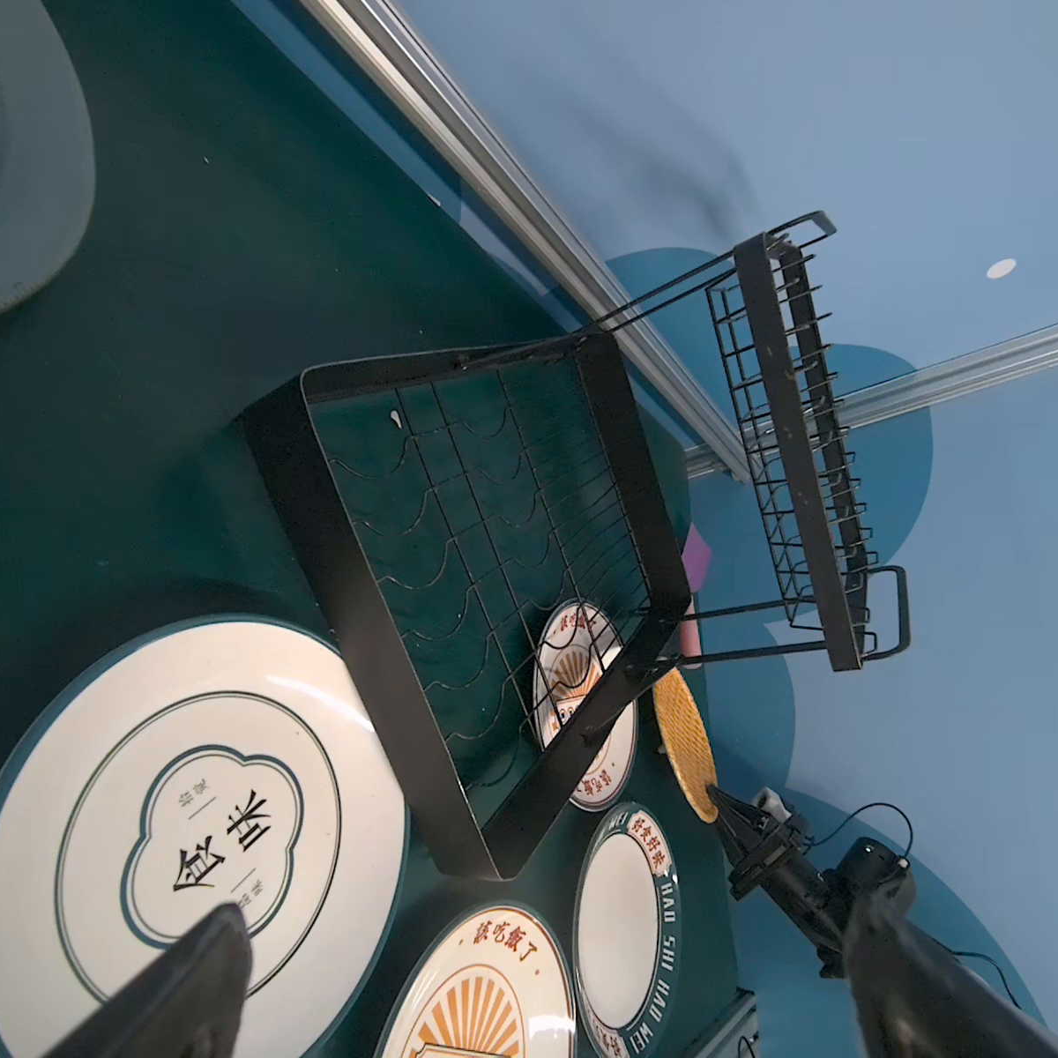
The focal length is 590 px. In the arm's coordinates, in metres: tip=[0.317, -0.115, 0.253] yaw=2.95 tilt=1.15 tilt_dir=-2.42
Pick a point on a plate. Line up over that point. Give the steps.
Plate: at (198, 784)
Going straight down, the gripper lands at: (37, 868)
Offset right in the image ≈ 0.055 m
Offset up in the image ≈ 0.029 m
Image right, in the arm's axes = (cos(yaw), sin(yaw)) = (cos(2.95), sin(2.95)) = (-0.982, 0.190)
Image up, in the arm's axes = (-sin(yaw), cos(yaw)) = (-0.190, -0.982)
Move = offset right · image right + offset up · image up = 0.055 · (-0.982, 0.190) + 0.029 · (-0.190, -0.982) = (-0.060, -0.018) m
Target = tip + move = (0.317, -0.115) + (-0.060, -0.018) = (0.257, -0.133) m
Distance to move = √((-0.060)² + (-0.018)²) = 0.063 m
Already lined up (within 0.02 m)? 0.063 ≥ 0.02, so no
